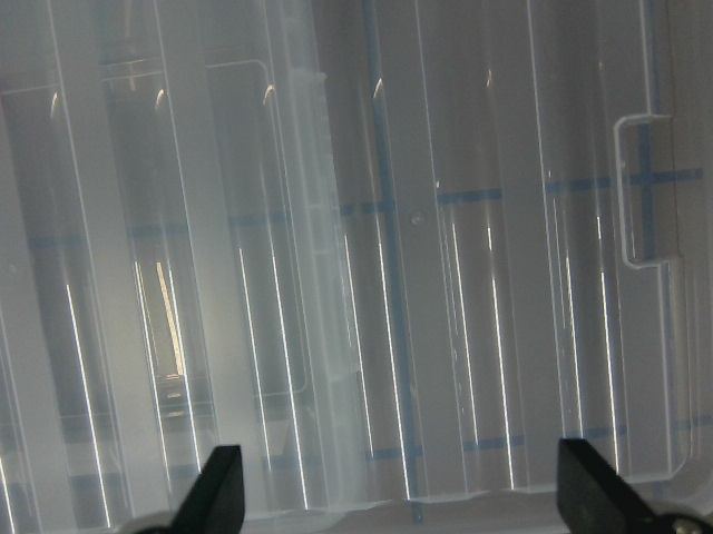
Given the spot at pixel <183, 516> and the spot at pixel <343, 177>, the farther one from the lens is the spot at pixel <343, 177>.
The camera sees the spot at pixel <437, 75> at a depth of 0.468m.
In the real scene, the spot at pixel <491, 413> and the spot at pixel <475, 100> are separated by 0.296m, point to point.
The distance between the lens and the spot at pixel <491, 413> is 0.502m.
The z-distance from the camera to the spot at pixel <475, 100> is 0.471m.
distance from the spot at pixel <343, 177> to the spot at pixel <203, 407> is roughly 0.258m
The distance between the lens and the spot at pixel <438, 373> is 0.497m.
In this image, the depth of the spot at pixel <203, 407> is roughly 0.499m.
